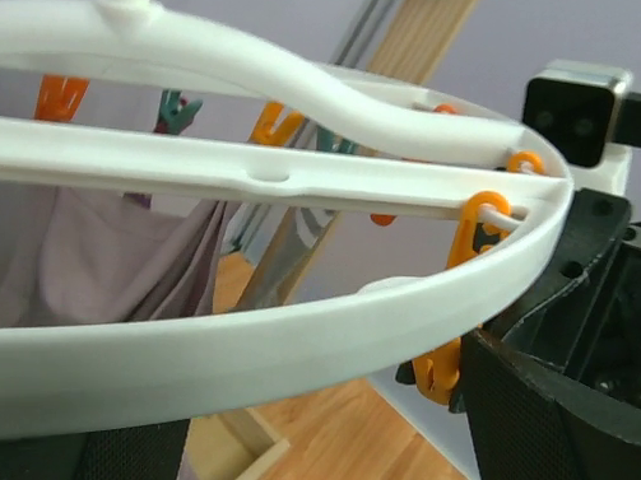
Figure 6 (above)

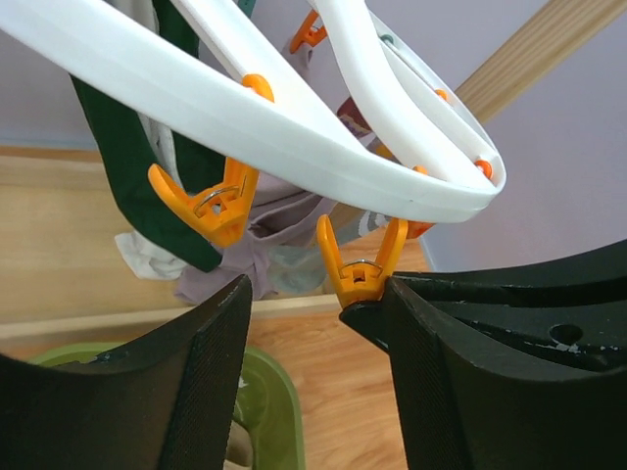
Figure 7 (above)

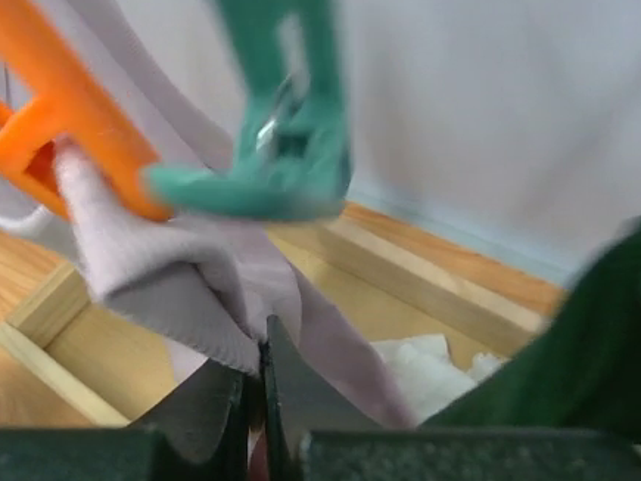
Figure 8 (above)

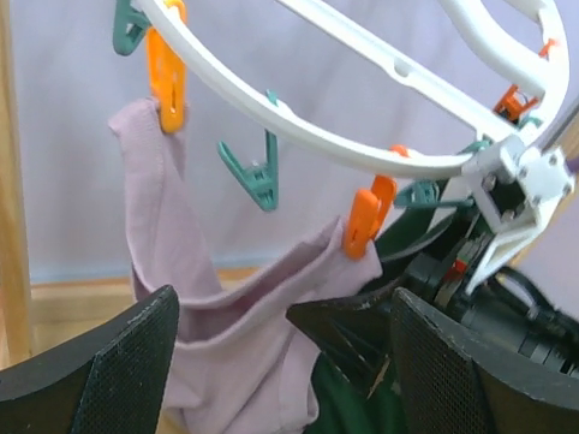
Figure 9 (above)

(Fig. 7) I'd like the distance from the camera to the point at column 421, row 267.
I'd say 807 millimetres.
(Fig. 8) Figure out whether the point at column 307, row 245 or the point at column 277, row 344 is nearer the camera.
The point at column 277, row 344 is the nearer one.
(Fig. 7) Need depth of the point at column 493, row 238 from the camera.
Approximately 748 millimetres.
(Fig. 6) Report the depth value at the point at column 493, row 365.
Maybe 111 millimetres.
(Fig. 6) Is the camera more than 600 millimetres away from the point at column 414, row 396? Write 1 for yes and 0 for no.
1
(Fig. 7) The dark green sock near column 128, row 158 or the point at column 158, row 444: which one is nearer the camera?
That's the point at column 158, row 444.
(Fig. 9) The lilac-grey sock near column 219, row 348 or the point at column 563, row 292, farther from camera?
The more distant is the point at column 563, row 292.
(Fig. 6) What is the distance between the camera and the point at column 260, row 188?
The depth is 132 millimetres.
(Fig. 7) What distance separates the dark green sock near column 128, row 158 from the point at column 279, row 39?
My estimate is 283 millimetres.
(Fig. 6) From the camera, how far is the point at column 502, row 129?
The point at column 502, row 129 sits about 188 millimetres away.
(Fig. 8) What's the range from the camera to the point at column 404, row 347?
Roughly 421 millimetres from the viewpoint.
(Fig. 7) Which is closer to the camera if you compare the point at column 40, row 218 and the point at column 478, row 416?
Going with the point at column 478, row 416.
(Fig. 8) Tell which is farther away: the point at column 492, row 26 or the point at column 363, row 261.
The more distant is the point at column 363, row 261.
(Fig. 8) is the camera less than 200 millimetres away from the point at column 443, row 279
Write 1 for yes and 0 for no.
0
